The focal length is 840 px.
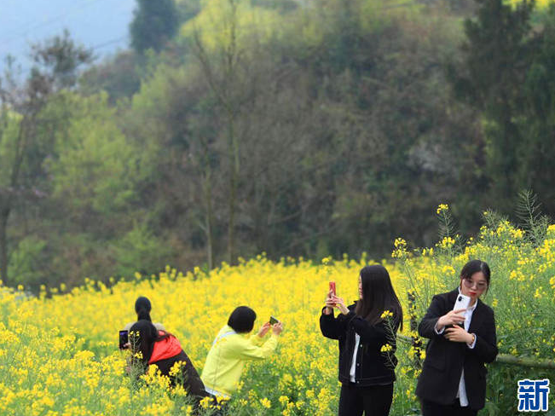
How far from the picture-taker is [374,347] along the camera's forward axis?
234 inches

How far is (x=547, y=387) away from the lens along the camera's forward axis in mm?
5888

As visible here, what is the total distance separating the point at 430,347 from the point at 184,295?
9856 millimetres

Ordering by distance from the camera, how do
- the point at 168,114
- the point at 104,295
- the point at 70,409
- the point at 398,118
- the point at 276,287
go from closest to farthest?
1. the point at 70,409
2. the point at 276,287
3. the point at 104,295
4. the point at 398,118
5. the point at 168,114

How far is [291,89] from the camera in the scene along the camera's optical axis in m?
34.7

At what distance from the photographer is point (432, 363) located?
5409 mm

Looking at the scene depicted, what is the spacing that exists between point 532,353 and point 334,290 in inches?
60.2

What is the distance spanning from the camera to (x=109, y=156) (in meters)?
39.4

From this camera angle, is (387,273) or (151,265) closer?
(387,273)

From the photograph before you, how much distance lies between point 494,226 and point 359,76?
28717 millimetres

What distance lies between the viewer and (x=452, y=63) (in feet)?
91.4

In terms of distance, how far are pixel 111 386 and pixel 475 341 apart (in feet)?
9.31

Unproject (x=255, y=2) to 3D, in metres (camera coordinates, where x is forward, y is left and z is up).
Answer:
(58.43, 1.54, 14.28)

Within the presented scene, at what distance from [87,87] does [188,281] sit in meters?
31.2

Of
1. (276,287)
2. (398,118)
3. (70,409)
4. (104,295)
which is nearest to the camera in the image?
(70,409)

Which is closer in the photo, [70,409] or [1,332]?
[70,409]

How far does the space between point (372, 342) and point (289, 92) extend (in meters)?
28.7

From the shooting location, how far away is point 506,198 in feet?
81.1

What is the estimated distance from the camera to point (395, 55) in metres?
34.3

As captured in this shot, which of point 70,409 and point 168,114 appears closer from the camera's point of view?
point 70,409

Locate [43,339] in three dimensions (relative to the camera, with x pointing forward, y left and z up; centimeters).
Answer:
(832, 232, -130)

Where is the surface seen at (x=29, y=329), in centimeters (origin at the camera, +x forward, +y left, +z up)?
(883, 260, -127)

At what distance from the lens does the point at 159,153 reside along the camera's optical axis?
38.7 m
